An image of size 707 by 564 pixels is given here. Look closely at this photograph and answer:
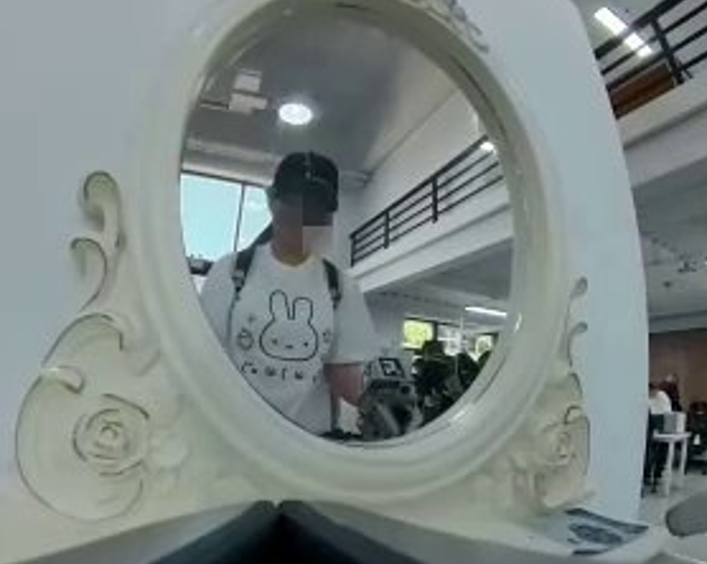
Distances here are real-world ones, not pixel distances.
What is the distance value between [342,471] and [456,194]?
1.244 ft

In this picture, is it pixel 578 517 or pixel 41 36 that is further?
pixel 578 517

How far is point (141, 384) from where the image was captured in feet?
0.910

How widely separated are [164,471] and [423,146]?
48.9 cm

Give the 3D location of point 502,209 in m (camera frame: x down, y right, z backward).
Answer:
(-0.103, 0.213, -0.545)

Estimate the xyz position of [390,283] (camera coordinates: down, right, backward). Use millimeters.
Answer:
(1, 43, -448)

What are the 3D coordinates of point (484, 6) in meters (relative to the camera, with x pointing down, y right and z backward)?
(-0.509, 0.259, -0.635)

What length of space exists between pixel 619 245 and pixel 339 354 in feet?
2.007

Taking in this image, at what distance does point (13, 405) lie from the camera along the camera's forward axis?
0.227 meters

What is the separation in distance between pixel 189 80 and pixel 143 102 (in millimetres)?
52

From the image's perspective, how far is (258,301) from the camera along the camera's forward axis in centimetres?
36.9

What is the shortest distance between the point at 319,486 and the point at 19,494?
0.260 m

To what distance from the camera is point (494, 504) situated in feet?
1.324

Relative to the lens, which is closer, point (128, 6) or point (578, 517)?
point (128, 6)

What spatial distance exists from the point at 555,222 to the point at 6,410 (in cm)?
64.9

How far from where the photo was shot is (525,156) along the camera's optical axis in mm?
527

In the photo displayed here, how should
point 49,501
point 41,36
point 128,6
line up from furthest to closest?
point 128,6, point 41,36, point 49,501

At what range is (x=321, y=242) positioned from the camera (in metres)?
0.420

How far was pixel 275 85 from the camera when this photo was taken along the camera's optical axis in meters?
0.427

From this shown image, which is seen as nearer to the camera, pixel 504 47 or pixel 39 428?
pixel 39 428

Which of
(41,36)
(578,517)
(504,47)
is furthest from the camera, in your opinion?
(504,47)

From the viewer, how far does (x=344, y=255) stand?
0.430 metres

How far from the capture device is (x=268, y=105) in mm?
419
